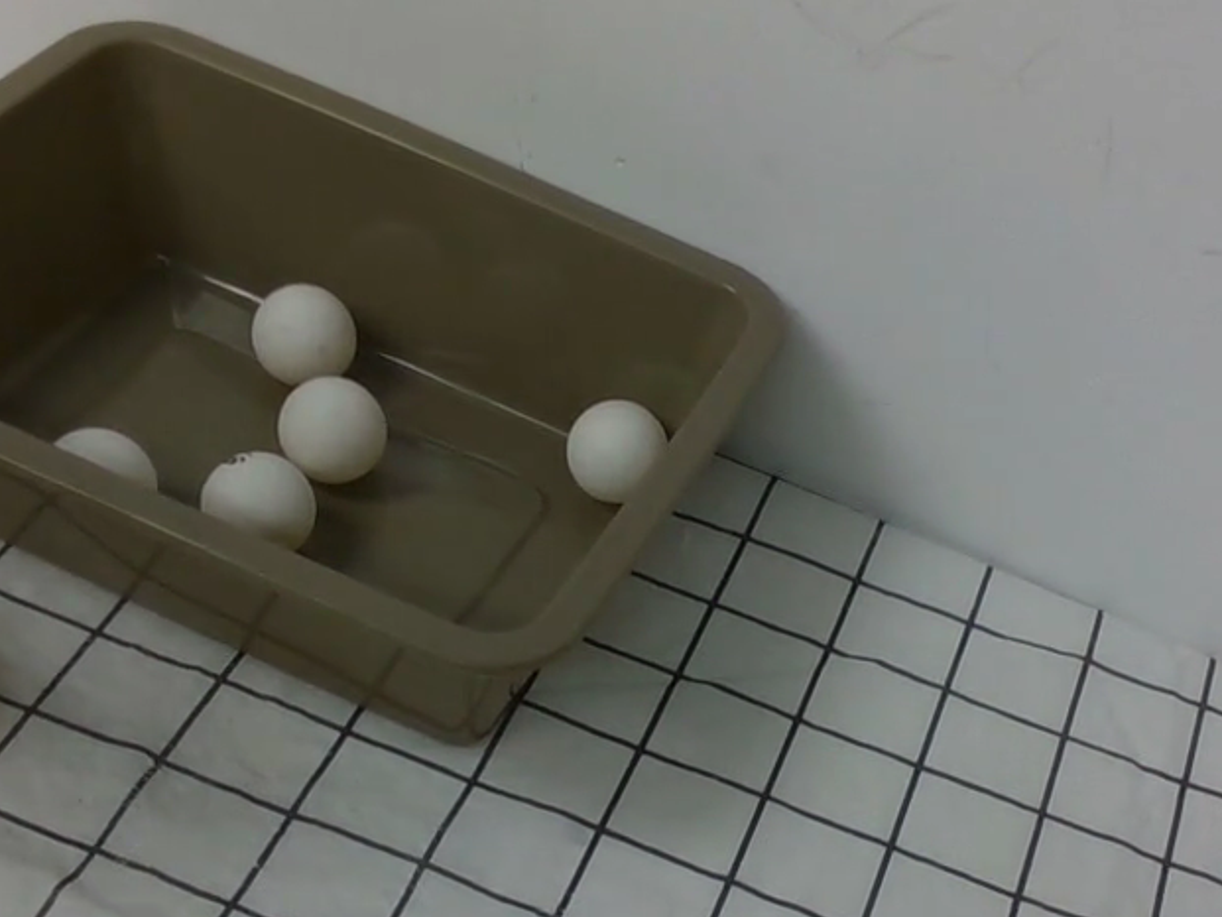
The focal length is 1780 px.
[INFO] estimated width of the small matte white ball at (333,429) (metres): 0.039
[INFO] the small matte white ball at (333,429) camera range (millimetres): 664
